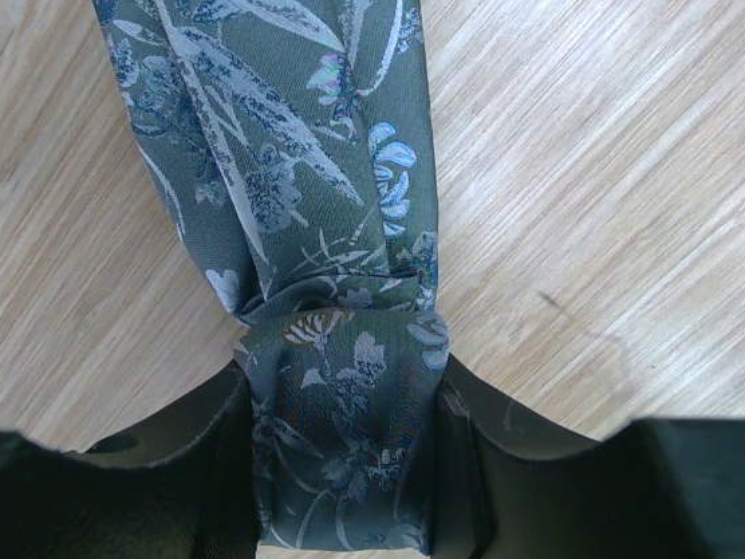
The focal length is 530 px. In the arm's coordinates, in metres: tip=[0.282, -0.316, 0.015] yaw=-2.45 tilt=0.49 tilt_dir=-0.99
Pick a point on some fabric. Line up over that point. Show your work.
Fabric: at (269, 65)
Spot straight below the gripper: (347, 334)
Error right in the picture ≈ -0.017 m
Error up in the picture ≈ 0.072 m
Picture right, in the arm's axes = (cos(yaw), sin(yaw)) = (cos(-2.45), sin(-2.45)) = (-0.770, -0.638)
Picture up, in the arm's axes = (-sin(yaw), cos(yaw)) = (0.638, -0.770)
Move = error right · picture right + error up · picture up = -0.017 · (-0.770, -0.638) + 0.072 · (0.638, -0.770) = (0.059, -0.045) m
Target = tip + move = (0.282, -0.316) + (0.059, -0.045) = (0.341, -0.361) m
Length of the move = √(0.059² + (-0.045)²) = 0.074 m
Lined up before the move (within 0.02 m)? 0.074 ≥ 0.02, so no
